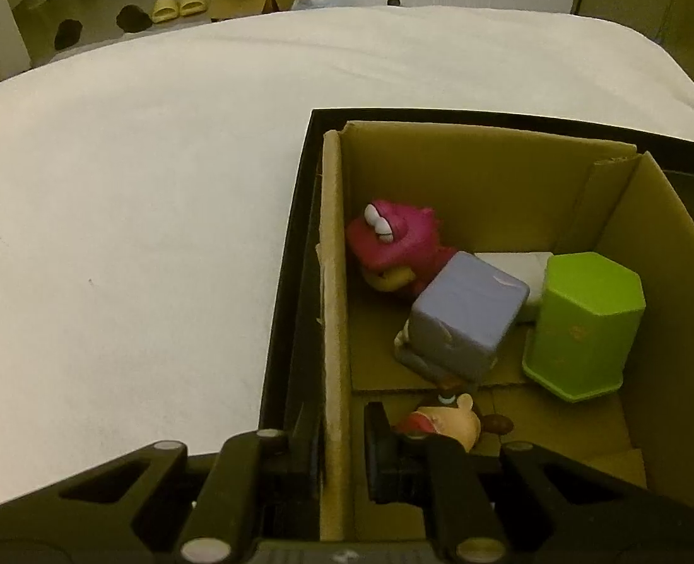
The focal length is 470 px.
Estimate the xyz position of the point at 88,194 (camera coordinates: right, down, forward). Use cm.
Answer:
(-20.4, -7.1, 32.4)

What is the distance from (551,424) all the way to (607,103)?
350 mm

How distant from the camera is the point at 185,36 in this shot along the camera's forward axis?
0.481 meters

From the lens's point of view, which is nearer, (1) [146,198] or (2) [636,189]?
(2) [636,189]

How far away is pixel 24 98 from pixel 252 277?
1.417 ft

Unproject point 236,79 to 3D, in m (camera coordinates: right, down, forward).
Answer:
(-0.106, -0.196, 0.412)

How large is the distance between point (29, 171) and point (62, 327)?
19.9 cm

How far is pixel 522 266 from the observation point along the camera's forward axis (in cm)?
24.0

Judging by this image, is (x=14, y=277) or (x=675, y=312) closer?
(x=675, y=312)

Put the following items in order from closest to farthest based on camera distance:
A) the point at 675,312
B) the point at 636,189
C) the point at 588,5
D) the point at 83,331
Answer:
the point at 675,312 < the point at 636,189 < the point at 83,331 < the point at 588,5

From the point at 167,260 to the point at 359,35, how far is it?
339 mm

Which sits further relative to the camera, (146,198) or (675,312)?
(146,198)

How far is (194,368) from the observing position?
237 millimetres

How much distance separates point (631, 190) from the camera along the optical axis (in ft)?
0.662

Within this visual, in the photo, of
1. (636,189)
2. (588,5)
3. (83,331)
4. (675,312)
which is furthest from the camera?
(588,5)

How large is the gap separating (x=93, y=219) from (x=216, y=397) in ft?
0.586

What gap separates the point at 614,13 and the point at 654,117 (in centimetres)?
110.1

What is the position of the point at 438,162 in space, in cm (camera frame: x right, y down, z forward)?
(4.1, -5.4, 20.2)

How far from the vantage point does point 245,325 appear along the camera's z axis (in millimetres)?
253

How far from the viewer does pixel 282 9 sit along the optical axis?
1277mm

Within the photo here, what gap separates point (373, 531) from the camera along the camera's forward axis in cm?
16.9

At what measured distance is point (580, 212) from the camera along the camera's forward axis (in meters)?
0.220

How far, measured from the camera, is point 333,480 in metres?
0.106
